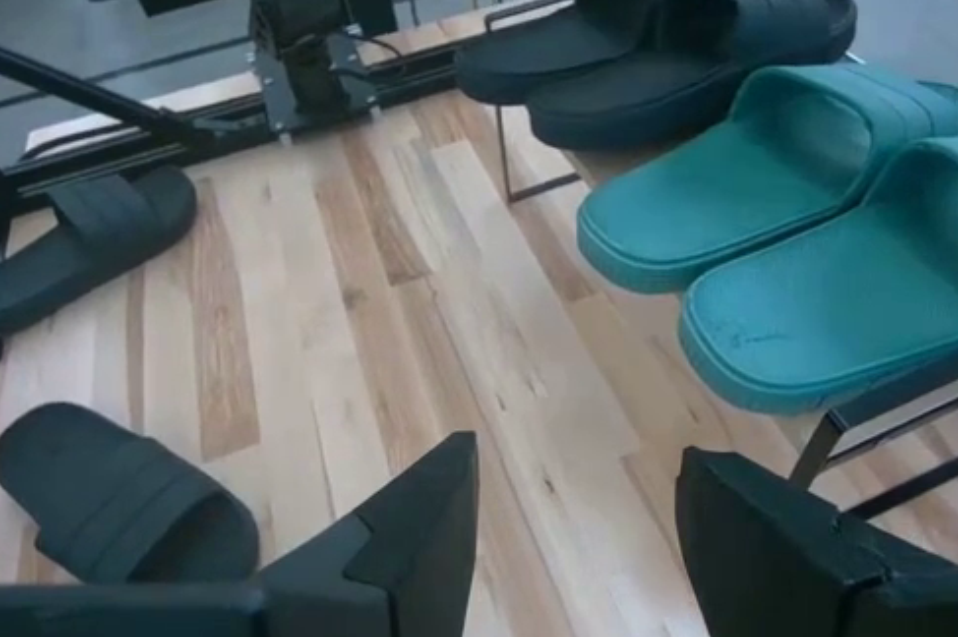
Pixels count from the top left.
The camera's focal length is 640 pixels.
What lateral offset do the fingertips have to make up to be aligned with the teal slide seen at (781, 166)?
[A] left 142 mm [B] right 142 mm
-> B
So how far away from us is the teal slide seen at (781, 166) in this picture?
[A] 366 mm [B] 541 mm
-> A
